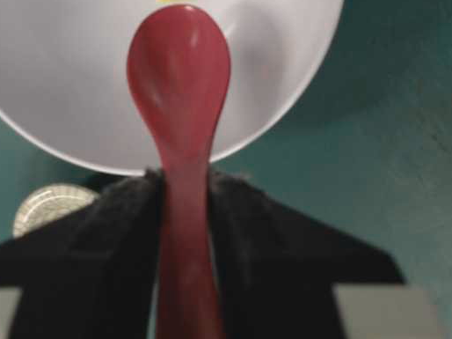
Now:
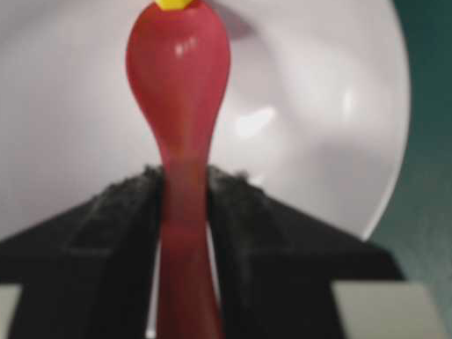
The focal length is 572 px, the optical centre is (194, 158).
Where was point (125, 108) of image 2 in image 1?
out of view
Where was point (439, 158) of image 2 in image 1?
out of view
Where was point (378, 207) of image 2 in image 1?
[329, 16]
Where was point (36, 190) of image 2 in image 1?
[21, 44]
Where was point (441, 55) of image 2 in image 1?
out of view
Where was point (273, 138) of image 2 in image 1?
out of view
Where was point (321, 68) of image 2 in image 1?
out of view
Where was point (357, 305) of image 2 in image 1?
on the gripper
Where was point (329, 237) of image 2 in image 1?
on the gripper
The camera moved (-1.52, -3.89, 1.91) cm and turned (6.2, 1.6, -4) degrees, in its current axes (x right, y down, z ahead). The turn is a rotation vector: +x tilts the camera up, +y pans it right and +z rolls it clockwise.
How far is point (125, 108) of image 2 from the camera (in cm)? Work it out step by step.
Match in image 1: out of view, so can't triangulate
Depth ≈ 23.4 cm
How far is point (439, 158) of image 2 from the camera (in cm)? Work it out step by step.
Match in image 1: out of view, so can't triangulate
Depth ≈ 23.6 cm
